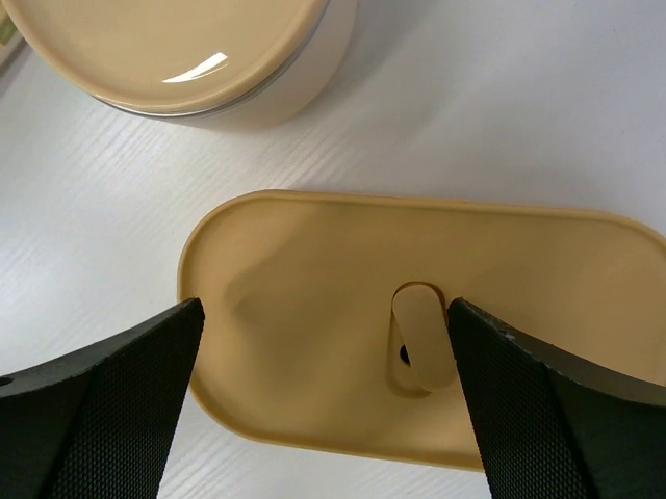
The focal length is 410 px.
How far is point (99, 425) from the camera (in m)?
0.084
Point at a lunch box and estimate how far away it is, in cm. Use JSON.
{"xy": [302, 260], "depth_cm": 15.4}
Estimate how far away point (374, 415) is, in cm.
16.1
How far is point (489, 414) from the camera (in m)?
0.113
